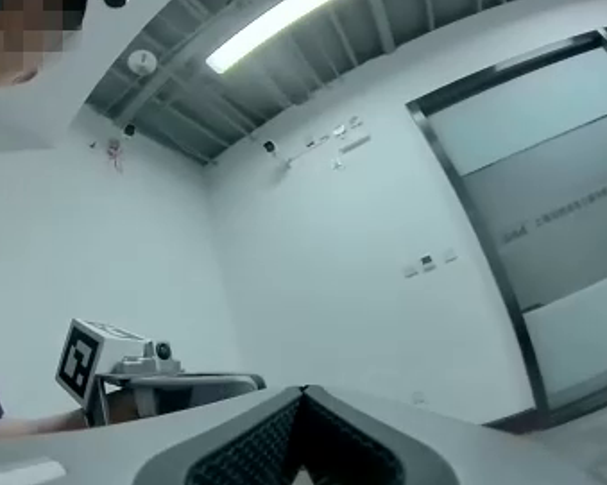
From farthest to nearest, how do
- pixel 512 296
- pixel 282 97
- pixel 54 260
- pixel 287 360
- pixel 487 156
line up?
pixel 282 97
pixel 287 360
pixel 487 156
pixel 512 296
pixel 54 260

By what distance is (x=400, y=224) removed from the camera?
1877 mm

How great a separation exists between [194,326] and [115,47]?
1.962 metres

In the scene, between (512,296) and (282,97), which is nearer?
(512,296)

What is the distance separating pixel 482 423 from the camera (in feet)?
4.483

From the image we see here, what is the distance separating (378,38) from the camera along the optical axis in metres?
2.084

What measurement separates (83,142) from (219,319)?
1.851m

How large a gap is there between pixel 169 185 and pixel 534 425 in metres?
3.449

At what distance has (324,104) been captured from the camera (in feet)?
7.824

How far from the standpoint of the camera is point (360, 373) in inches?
70.77

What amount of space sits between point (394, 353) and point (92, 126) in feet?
9.609

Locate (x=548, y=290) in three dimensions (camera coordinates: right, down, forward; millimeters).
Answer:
(1583, 298, 1373)

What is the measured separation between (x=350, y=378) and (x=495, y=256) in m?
1.318

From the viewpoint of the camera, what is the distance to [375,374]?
1752 millimetres

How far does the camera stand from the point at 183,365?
70.59 inches

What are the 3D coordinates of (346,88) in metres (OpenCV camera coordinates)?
(0.393, -1.426, 2.310)

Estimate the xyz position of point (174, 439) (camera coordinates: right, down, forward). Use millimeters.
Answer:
(-38, 57, 63)

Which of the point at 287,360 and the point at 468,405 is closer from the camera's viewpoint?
the point at 468,405

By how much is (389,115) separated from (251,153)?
1.390 m

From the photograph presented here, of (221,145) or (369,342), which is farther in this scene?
(221,145)

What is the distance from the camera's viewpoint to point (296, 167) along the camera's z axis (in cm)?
238.8

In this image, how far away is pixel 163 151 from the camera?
2.478m

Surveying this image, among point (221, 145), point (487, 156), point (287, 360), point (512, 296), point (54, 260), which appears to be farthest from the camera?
point (221, 145)
